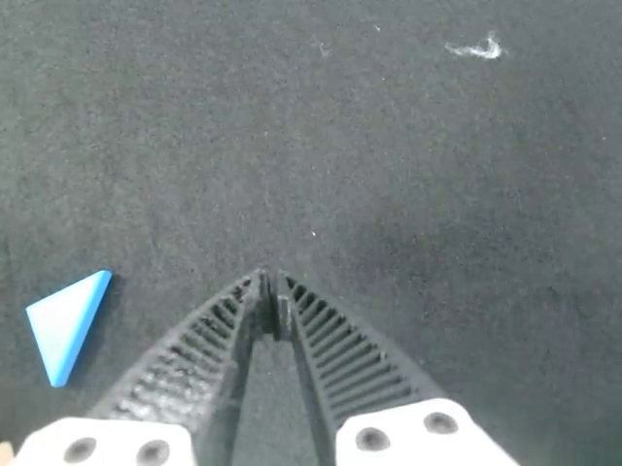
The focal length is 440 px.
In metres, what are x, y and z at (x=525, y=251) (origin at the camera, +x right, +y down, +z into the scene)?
(0.087, 0.010, 0.175)

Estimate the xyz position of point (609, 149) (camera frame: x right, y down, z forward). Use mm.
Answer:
(124, -31, 181)

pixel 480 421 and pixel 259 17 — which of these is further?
pixel 259 17

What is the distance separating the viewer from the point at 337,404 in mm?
84

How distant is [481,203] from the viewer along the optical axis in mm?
180

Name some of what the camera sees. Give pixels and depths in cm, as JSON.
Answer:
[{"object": "light blue triangle", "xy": [67, 323], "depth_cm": 17.3}]

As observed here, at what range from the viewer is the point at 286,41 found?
0.200 meters

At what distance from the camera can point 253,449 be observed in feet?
0.550

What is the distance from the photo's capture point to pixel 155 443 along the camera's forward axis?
73mm

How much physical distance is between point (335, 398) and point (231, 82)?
0.154 meters

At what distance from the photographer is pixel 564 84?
7.37 inches

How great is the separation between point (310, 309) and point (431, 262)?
0.270 ft

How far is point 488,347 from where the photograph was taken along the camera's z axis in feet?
0.555

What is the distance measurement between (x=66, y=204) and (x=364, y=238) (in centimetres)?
12.9

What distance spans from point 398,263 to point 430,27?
0.349 ft

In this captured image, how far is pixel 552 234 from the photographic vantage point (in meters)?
0.176

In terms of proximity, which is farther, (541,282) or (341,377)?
(541,282)

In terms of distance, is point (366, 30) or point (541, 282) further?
point (366, 30)
